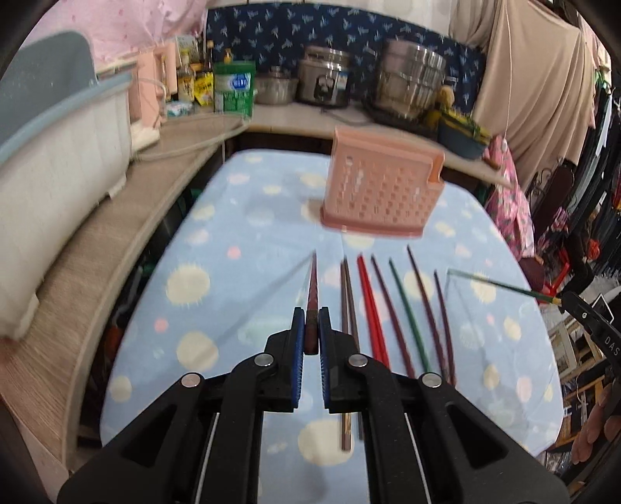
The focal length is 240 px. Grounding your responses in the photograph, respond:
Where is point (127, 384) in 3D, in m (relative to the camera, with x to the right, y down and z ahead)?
(-0.198, 0.143, 0.169)

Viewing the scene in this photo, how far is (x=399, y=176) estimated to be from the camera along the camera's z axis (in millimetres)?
306

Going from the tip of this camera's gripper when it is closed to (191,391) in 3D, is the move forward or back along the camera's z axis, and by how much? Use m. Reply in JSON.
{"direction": "back", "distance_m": 0.076}

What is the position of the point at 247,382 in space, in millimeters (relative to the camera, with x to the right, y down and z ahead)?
(-19, 39, 61)

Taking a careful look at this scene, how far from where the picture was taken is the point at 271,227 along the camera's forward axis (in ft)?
1.187

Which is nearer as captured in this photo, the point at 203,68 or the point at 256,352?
the point at 256,352

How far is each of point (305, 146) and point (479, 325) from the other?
64.5 cm

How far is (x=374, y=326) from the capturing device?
0.266m

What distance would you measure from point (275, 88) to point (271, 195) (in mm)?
588

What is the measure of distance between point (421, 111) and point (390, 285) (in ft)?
2.629

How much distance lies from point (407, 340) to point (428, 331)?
1.41 inches

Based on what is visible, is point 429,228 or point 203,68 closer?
point 429,228

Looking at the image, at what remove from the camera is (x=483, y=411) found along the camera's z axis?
7.35 inches

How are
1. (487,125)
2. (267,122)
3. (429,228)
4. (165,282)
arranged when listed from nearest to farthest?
(165,282)
(429,228)
(267,122)
(487,125)

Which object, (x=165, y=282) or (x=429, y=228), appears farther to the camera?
(x=429, y=228)

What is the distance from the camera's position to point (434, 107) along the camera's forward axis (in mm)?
802

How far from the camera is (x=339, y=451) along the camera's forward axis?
6.54 inches

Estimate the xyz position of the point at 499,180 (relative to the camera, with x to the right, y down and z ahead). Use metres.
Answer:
(0.756, -0.287, 0.708)

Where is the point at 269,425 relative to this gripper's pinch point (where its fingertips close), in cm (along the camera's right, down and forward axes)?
(-3.9, 12.9, 4.9)

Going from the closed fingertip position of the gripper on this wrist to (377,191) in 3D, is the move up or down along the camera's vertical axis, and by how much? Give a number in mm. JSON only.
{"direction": "up", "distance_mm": 120}

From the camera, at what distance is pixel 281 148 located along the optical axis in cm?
67.9

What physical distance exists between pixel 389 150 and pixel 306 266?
0.190 m

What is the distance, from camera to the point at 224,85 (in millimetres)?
513

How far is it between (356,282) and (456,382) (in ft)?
0.625

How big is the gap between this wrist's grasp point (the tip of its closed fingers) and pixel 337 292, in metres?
0.170

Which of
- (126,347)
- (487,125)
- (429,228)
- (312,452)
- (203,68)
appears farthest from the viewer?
(487,125)

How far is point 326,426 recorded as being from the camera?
184mm
